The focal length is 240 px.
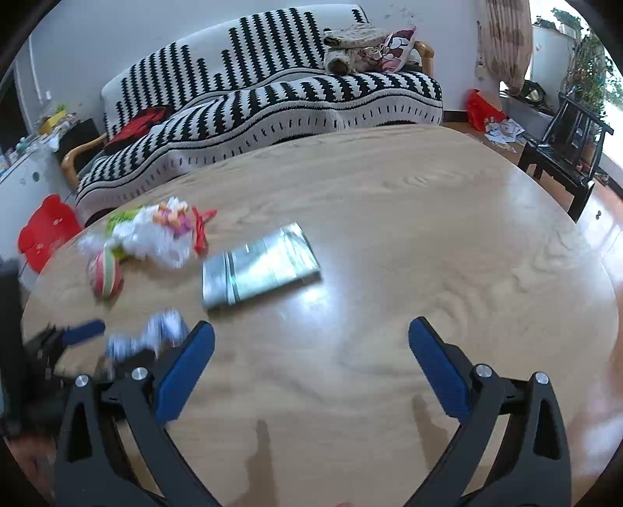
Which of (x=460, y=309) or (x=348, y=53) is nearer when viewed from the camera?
(x=460, y=309)

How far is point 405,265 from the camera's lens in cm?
19.5

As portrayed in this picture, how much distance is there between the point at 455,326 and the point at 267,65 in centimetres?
130.6

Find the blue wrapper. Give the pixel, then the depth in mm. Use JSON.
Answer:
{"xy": [156, 335], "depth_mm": 156}

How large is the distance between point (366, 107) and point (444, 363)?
84.6 cm

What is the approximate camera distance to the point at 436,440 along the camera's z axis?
10.2 cm

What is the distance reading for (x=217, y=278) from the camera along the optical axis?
0.202 metres

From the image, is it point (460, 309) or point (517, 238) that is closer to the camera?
point (460, 309)

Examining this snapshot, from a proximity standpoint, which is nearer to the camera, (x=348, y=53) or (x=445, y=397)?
(x=445, y=397)

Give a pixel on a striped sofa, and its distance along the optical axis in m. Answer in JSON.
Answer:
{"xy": [273, 90], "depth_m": 0.691}

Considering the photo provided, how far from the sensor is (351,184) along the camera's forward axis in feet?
0.936

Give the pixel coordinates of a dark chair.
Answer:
(565,152)

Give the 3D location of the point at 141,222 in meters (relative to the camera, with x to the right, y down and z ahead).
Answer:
(-0.220, -0.043, 0.247)

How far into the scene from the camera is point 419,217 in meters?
0.230

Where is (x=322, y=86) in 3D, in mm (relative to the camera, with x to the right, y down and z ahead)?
(34, -569, 661)

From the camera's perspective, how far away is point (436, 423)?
109 mm

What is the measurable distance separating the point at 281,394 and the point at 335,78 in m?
0.911

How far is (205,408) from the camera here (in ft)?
0.451

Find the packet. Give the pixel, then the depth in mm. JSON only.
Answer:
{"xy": [259, 269], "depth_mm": 200}

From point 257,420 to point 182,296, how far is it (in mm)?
141

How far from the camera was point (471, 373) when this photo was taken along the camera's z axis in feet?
0.208
